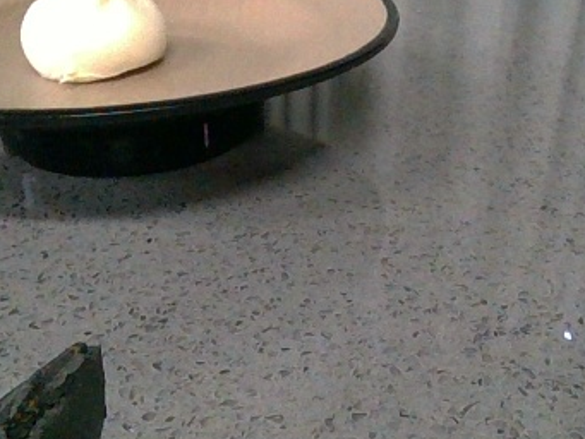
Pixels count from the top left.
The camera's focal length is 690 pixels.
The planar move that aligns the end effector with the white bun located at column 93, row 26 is 9.3cm to the left and 0.0cm up.
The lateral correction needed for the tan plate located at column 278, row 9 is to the left.
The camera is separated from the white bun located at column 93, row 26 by 26.2cm.
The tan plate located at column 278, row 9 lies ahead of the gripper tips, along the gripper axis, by 26.1cm.
